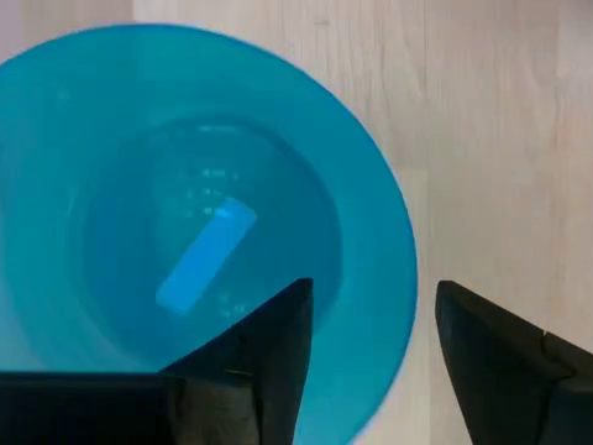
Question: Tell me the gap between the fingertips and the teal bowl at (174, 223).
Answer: 2.9 in from the fingertips.

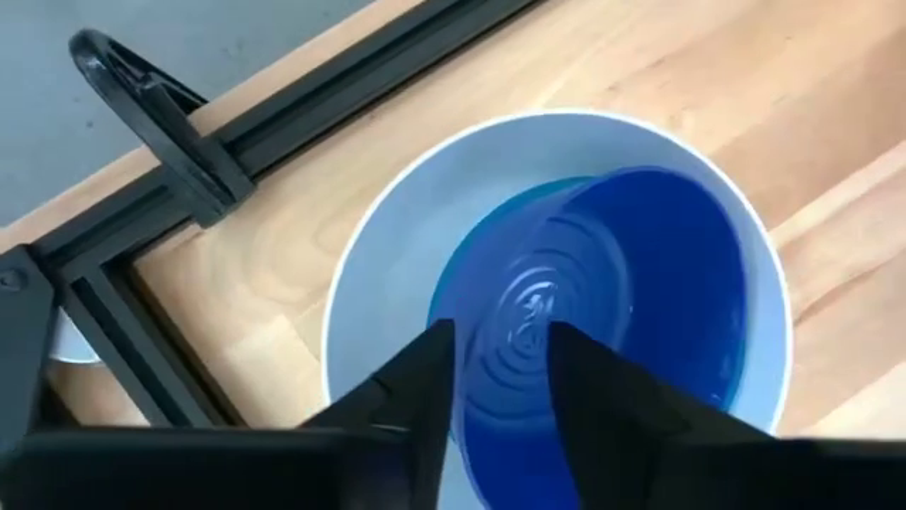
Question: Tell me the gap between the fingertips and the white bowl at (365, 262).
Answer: 3.0 in from the fingertips.

